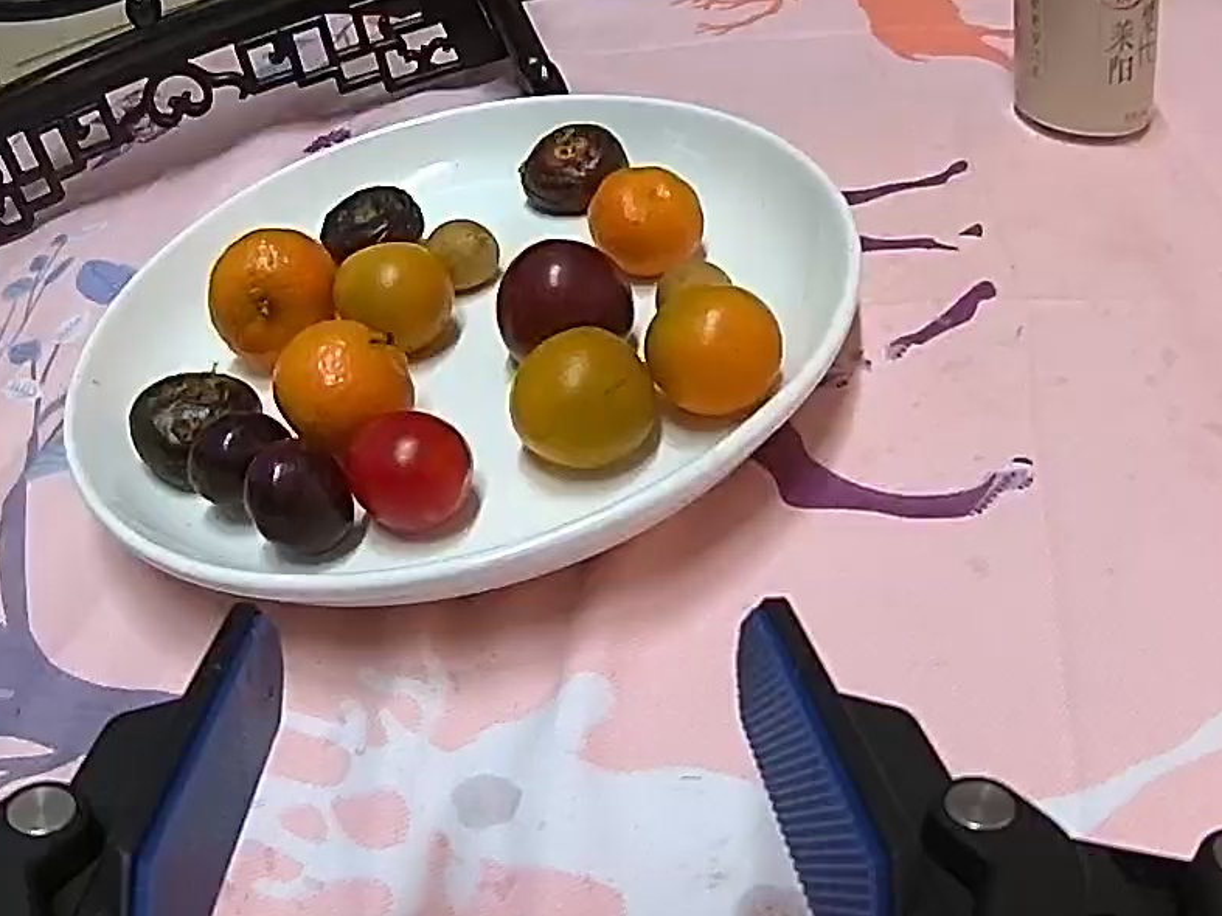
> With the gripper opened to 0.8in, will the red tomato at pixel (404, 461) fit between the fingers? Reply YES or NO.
NO.
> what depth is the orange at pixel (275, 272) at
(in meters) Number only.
0.302
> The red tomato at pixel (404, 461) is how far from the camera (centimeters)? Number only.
23.6
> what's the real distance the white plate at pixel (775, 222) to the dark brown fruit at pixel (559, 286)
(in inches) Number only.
3.3
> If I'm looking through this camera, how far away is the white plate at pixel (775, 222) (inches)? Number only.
12.0
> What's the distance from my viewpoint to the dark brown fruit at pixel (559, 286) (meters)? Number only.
0.271
